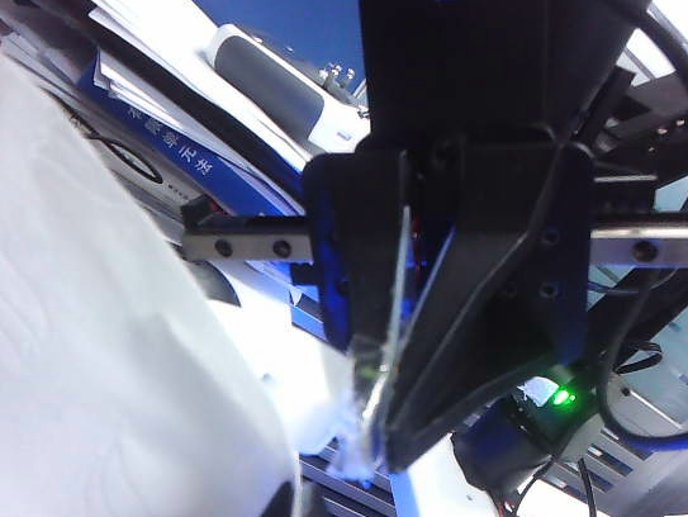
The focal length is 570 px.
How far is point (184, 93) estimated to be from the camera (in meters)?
0.45

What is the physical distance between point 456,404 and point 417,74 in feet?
0.31

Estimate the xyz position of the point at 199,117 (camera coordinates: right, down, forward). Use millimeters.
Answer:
(-113, -111, 456)

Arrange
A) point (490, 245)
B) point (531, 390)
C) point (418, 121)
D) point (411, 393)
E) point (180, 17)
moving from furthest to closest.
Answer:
point (180, 17)
point (531, 390)
point (418, 121)
point (490, 245)
point (411, 393)

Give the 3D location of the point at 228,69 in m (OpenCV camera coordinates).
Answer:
(-0.095, -0.157, 0.480)

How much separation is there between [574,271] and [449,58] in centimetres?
6.6

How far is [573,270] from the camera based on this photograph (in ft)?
0.47

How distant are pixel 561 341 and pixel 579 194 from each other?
4.1cm

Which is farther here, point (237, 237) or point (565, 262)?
point (237, 237)

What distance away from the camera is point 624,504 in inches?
45.35

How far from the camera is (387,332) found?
10.9cm

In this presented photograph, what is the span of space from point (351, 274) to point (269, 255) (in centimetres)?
5.9

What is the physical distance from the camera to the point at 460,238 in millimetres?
125

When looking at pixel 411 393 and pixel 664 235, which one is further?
pixel 664 235

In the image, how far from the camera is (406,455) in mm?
97

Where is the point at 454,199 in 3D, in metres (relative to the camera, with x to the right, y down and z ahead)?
(0.029, -0.016, 0.153)

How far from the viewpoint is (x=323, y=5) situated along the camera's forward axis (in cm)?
65.4

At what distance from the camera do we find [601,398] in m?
0.41

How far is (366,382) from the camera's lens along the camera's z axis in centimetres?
10.0

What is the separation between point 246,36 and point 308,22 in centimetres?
20.2

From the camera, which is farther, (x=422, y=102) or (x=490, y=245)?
(x=422, y=102)

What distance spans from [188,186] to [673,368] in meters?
0.93

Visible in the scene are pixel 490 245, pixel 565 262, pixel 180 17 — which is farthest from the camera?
pixel 180 17
